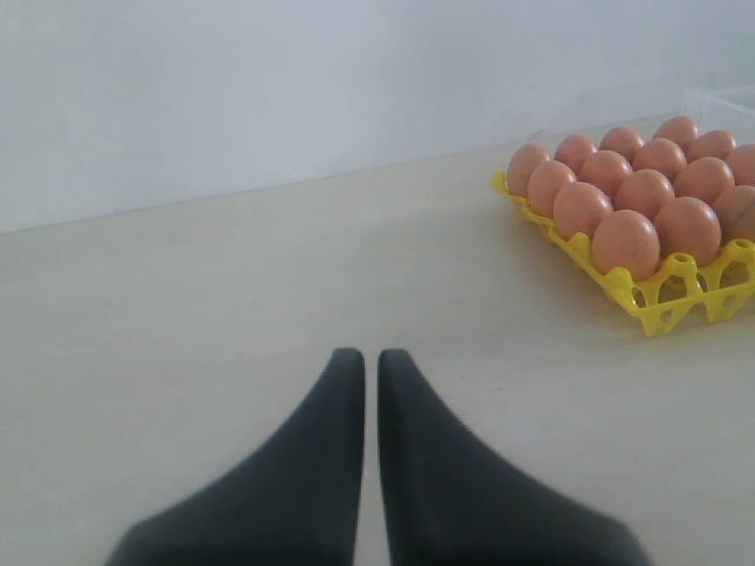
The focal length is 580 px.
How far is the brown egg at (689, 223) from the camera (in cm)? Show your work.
Real size ≈ 3.5 cm
Edges: (682, 251), (696, 199)
Size in the image = sqrt((696 - 682)^2 + (251 - 199)^2) = 54 px
Distance = focal length * real size / size in the image = 580 * 3.5 / 54 = 37.6 cm
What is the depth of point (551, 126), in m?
0.753
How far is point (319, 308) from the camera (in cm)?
46.0
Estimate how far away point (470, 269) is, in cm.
48.0
